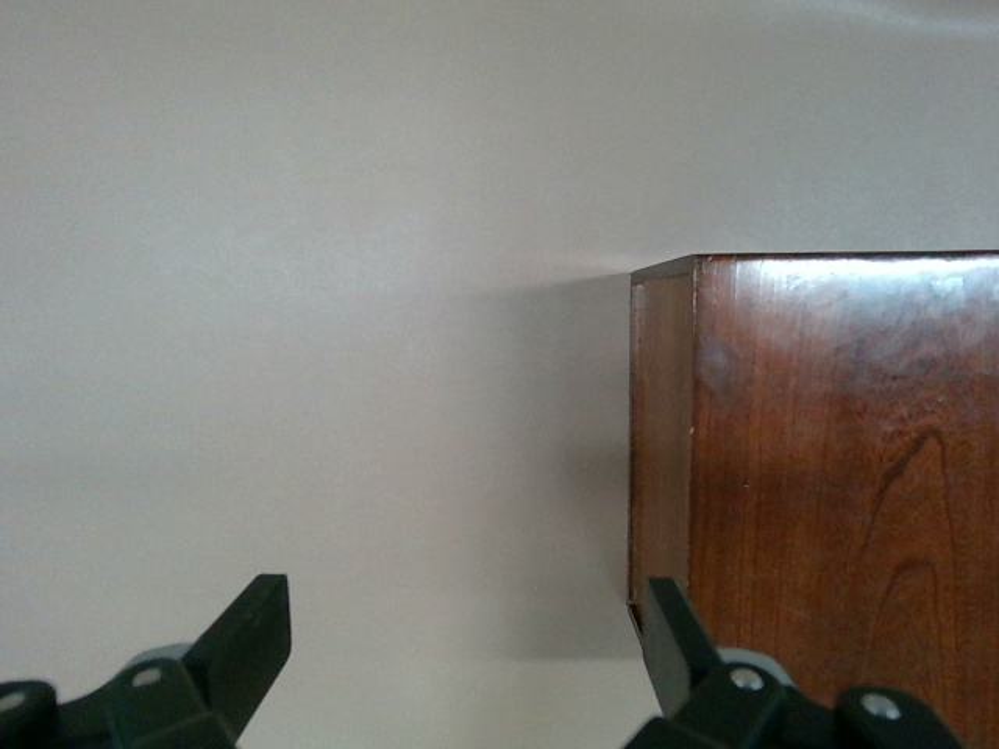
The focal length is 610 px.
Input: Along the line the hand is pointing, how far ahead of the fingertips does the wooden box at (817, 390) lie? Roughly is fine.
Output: 23 cm forward.
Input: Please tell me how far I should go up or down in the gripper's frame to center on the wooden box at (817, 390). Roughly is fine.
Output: Move 4 cm up.
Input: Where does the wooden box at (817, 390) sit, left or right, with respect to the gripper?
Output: I'd say right.
